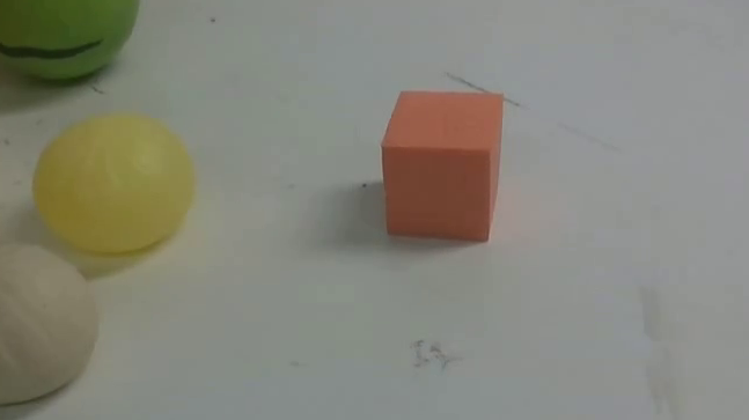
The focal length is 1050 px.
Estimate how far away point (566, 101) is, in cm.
40.3
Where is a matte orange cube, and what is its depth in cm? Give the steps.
Pixel: (442, 141)
Opposite edges: (435, 238), (445, 92)
Span in pixels = √((445 - 435)² + (238 - 92)²) = 146 px
Physical span ≈ 4.7 cm
Distance = focal length · physical span / span in pixels = 1050 · 4.7 / 146 = 33.8 cm
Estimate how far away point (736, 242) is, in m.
0.335
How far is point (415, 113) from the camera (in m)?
0.339
